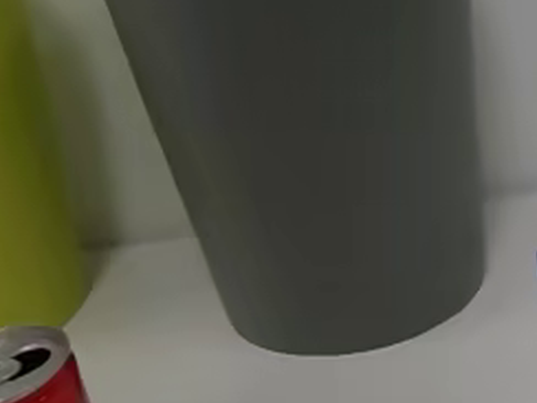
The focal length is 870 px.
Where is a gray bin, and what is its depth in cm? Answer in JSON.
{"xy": [313, 100], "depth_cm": 40.0}
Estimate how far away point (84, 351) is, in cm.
51.1
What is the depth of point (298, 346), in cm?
45.7
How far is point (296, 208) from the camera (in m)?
0.42
